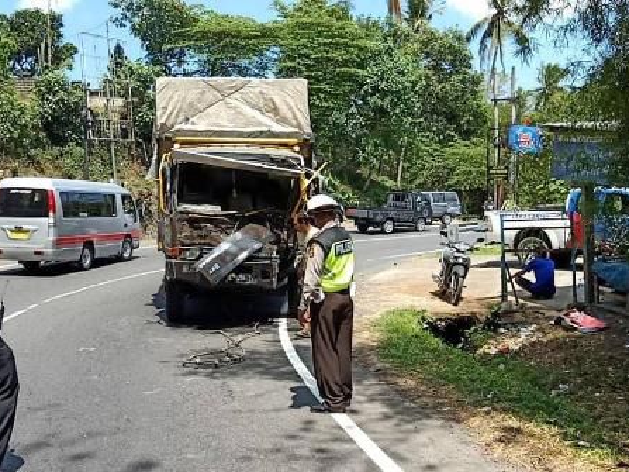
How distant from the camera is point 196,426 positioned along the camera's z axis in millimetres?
6086

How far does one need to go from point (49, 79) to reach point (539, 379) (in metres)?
31.7

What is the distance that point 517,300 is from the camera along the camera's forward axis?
1341 centimetres

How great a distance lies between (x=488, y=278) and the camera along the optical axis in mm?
17747

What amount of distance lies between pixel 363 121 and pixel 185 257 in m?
30.2

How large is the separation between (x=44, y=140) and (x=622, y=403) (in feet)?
104

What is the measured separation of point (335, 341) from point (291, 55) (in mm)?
32115

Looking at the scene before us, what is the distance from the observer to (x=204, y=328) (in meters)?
11.2

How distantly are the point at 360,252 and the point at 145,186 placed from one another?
1527 cm

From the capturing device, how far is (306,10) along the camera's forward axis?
38.8m

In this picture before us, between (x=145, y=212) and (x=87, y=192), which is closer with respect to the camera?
(x=87, y=192)

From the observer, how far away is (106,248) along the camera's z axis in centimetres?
2143

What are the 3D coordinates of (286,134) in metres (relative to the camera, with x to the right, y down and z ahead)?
(-0.44, -1.60, 12.45)

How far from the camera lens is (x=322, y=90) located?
37971mm

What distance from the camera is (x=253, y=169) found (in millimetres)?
11352

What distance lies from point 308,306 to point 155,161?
7.35 m

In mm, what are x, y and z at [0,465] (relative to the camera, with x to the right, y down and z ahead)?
(-1961, 1434, 4883)

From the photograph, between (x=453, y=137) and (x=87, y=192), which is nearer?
(x=87, y=192)

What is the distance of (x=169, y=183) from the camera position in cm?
1150

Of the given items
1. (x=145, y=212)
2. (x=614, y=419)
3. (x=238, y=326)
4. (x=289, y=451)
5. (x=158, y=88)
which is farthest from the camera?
(x=145, y=212)

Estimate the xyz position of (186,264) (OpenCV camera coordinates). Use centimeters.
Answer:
(-179, 39, 1102)

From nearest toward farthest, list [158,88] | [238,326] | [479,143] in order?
[238,326], [158,88], [479,143]

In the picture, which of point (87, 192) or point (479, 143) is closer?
point (87, 192)
